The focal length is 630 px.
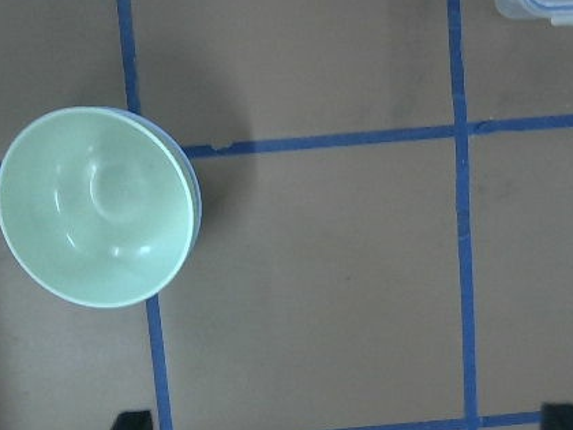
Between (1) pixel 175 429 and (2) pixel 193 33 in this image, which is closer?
(2) pixel 193 33

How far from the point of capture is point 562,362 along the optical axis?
0.51 meters

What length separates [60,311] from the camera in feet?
1.64

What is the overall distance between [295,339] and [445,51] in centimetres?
25.0

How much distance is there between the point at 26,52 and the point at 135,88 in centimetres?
8.3

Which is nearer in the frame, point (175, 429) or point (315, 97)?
point (315, 97)

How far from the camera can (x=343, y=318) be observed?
1.638ft

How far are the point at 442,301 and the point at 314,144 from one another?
16.0cm

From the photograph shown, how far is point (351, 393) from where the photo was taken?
51.0 centimetres

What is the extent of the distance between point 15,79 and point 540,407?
48.3 cm

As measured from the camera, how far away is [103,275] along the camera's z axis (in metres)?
0.46

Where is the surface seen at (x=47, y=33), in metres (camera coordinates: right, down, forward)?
(-0.176, -0.133, 0.462)

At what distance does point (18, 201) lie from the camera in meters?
0.43

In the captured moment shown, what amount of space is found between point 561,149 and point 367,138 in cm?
15.0

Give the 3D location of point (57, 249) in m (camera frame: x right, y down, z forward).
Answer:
(-0.163, 0.024, 0.456)

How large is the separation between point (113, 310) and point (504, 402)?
32.0 cm

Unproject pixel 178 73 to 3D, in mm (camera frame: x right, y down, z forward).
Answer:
(-81, -106, 468)

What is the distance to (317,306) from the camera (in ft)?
1.63

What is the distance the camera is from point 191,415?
0.51 m

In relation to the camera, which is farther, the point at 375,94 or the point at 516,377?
the point at 516,377

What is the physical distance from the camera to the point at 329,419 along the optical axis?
514 mm
